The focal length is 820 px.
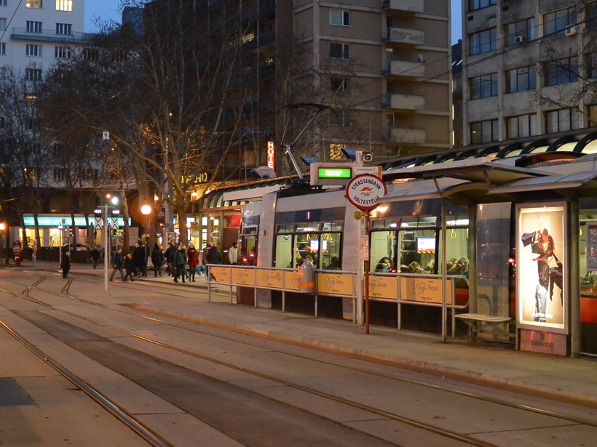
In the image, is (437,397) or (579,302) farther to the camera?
(579,302)

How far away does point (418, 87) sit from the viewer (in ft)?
207

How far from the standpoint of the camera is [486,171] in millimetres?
12589

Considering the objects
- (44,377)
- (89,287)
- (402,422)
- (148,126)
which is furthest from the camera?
(148,126)

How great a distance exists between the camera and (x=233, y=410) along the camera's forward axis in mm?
9295

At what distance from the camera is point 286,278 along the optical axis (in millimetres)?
21150

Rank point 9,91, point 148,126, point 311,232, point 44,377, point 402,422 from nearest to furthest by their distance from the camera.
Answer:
point 402,422 → point 44,377 → point 311,232 → point 148,126 → point 9,91

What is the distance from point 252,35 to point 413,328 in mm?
51597

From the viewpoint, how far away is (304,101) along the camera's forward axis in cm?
4650

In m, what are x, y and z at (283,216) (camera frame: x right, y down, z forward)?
(-0.44, -0.21, 24.26)

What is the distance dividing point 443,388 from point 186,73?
118 feet

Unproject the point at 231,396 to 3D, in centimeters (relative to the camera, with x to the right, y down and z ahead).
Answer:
(-82, 213, 1017)

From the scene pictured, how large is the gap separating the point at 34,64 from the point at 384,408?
2520 inches

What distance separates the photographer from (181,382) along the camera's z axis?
1117 cm

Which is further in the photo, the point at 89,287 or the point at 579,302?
the point at 89,287

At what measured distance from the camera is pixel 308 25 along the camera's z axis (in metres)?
59.8

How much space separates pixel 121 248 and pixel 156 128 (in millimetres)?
19212

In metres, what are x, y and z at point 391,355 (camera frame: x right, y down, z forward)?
(1.50, 2.13, 13.32)

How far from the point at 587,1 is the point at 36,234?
47698mm

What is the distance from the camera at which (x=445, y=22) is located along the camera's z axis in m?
64.8

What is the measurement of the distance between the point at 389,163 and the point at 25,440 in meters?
22.7

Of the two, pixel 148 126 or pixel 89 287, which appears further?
pixel 148 126
